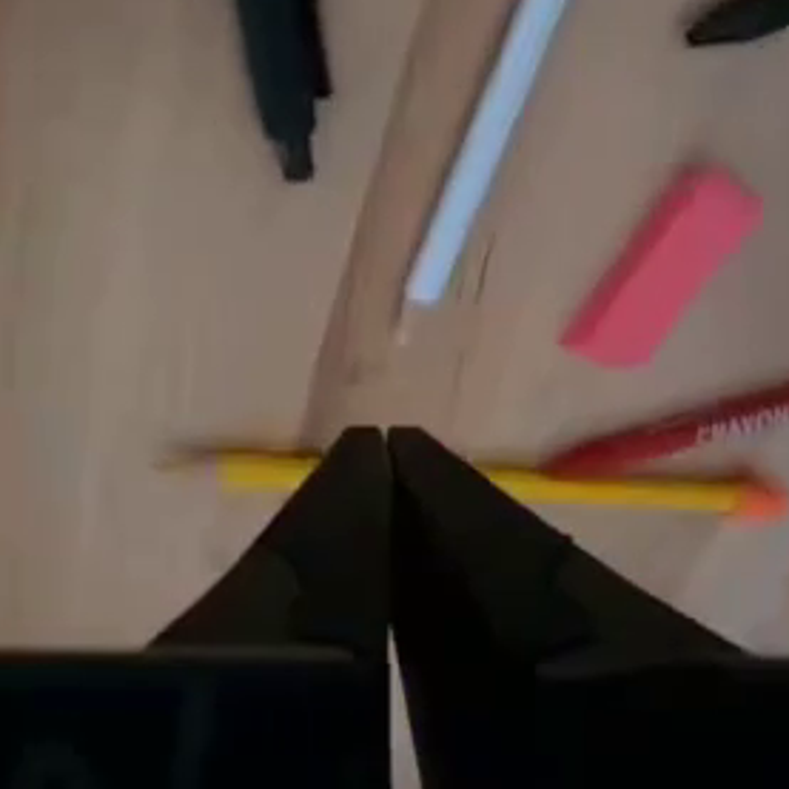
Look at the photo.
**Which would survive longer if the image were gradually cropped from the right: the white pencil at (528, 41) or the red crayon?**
The white pencil.

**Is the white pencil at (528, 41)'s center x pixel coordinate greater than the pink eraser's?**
No.

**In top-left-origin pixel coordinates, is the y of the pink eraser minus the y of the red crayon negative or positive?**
Negative.

